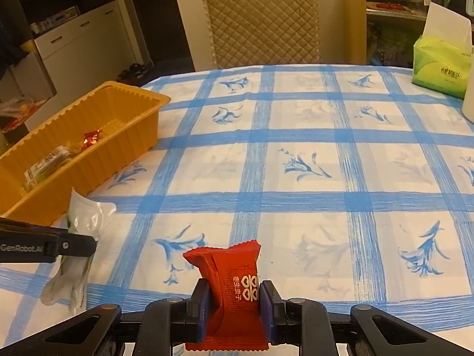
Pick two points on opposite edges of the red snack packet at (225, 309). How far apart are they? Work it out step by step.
Real span ≈ 4.9 cm
Opposite edges: (223, 248), (227, 350)
Span in pixels = √((227 - 223)² + (350 - 248)²) = 102 px
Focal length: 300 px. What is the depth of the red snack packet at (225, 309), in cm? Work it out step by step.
Distance from the camera = focal length × real span / span in pixels = 300 × 4.9 / 102 = 14.4 cm
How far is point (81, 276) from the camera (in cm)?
24.5
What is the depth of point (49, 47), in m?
1.689
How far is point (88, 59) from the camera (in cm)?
214.6
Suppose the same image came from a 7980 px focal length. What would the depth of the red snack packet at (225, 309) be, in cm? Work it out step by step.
Distance from the camera = focal length × real span / span in pixels = 7980 × 4.9 / 102 = 383.4 cm
